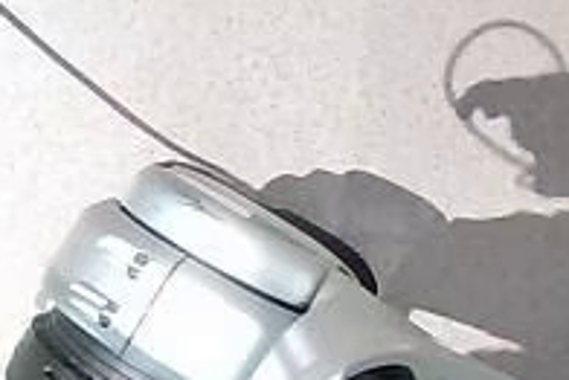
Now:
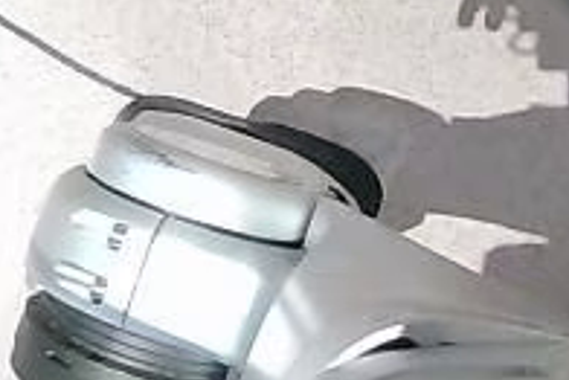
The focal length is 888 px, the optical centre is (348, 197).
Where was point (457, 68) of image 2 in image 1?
[467, 171]
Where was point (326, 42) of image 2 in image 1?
[348, 131]
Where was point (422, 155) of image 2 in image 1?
[425, 253]
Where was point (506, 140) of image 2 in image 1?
[513, 248]
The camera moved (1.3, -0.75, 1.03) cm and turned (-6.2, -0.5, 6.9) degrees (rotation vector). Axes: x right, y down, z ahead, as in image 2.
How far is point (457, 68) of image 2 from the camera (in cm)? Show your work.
Same point in image 1: (467, 171)
Lens distortion: small
Without the rotation = (467, 171) rotated by (6.2, 0.5, -6.9) degrees = (466, 59)
Parallax in x = 466 − 457 = 9 px, too small to triangulate
Depth ≈ 68.8 cm
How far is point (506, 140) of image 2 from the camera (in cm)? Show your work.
Same point in image 1: (513, 248)
Lens distortion: small
Without the rotation = (513, 248) rotated by (6.2, 0.5, -6.9) degrees = (520, 131)
Parallax in x = 520 − 506 = 14 px
Pixels from centre = 520 − 348 = 172 px
Depth = (focal length × move right − pixels from centre × move ahead) / parallax = (888 × 1.3 − 172 × 1.03) / 14 = (1154.4 − 177.16) / 14 = 977.24 / 14 = 69.8 cm
